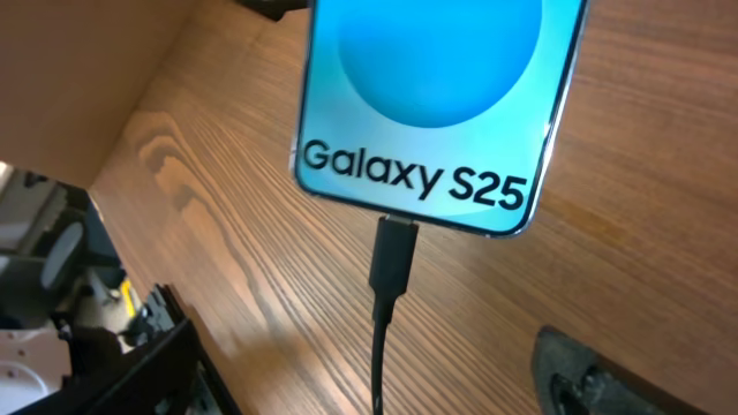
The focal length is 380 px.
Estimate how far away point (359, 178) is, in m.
0.106
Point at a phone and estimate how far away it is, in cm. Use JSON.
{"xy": [439, 74], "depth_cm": 9.5}
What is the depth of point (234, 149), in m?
0.533
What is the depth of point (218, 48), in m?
0.634
